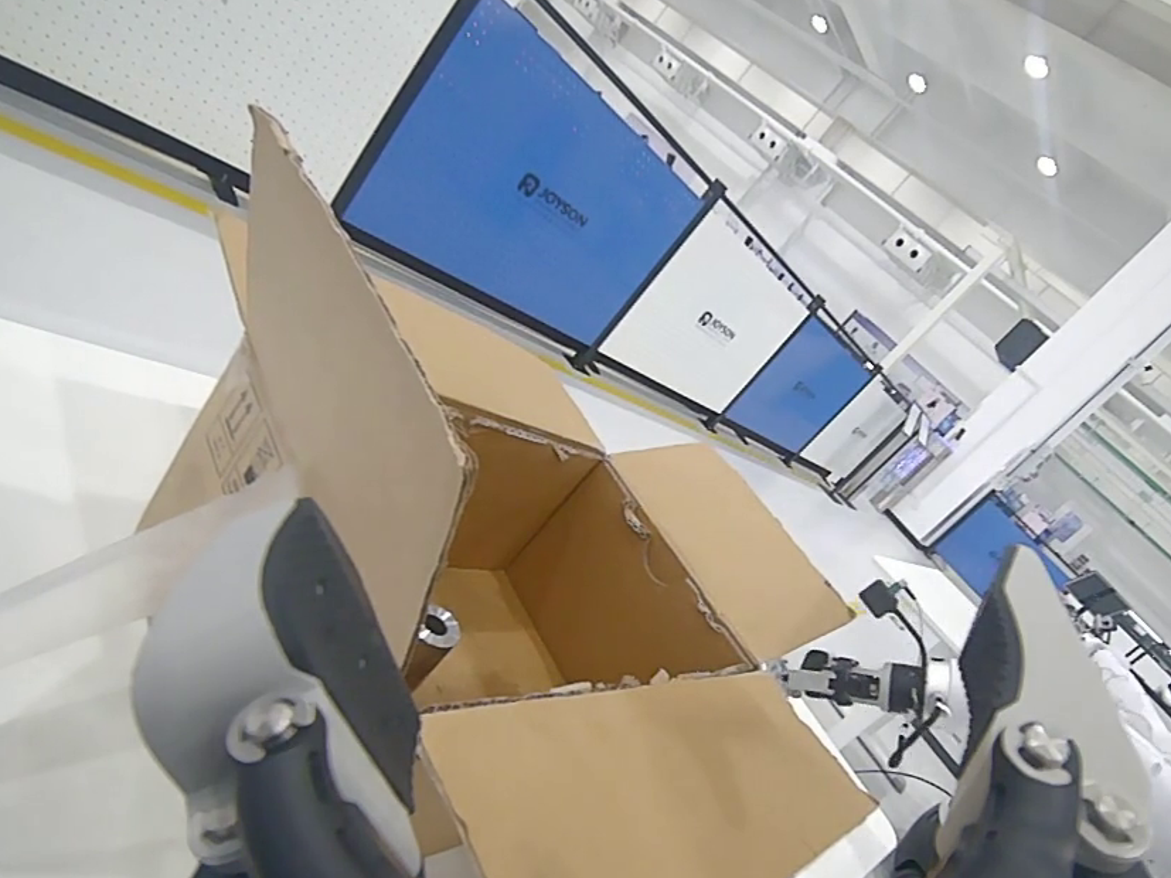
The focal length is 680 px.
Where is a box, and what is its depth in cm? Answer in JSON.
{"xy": [629, 782], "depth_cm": 29.7}
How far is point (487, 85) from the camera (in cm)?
230.1
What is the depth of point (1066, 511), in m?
6.64
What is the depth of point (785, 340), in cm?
436.2
